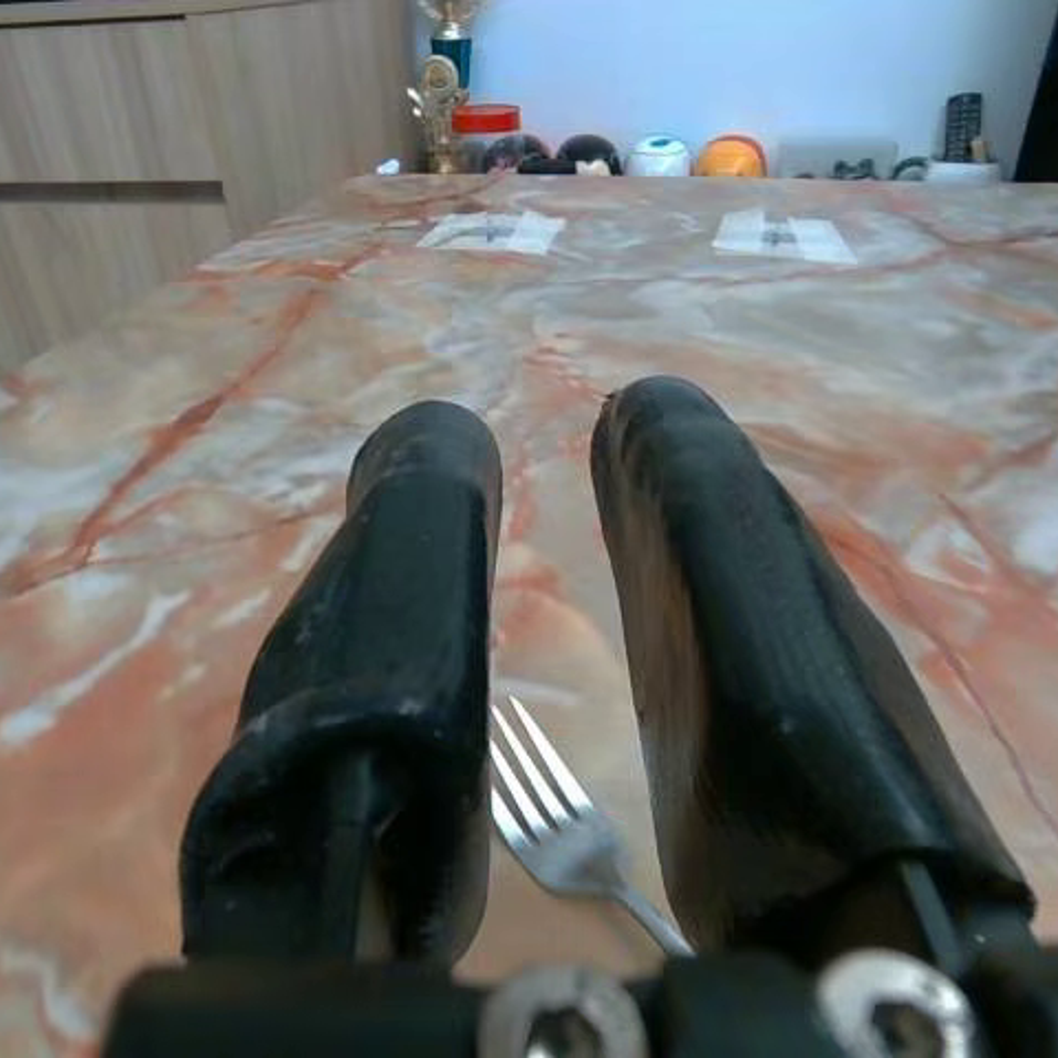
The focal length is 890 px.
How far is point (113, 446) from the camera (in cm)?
40.8
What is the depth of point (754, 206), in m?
0.74
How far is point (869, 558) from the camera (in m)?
0.31
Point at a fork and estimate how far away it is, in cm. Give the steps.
Position in the image: (534, 794)
Edge pixels: (527, 872), (604, 816)
Size in pixels = √((604 − 527)² + (872 − 816)²) = 95 px
True size ≈ 2.4 cm
Distance = focal length × true size / size in pixels = 890 × 2.4 / 95 = 22.5 cm
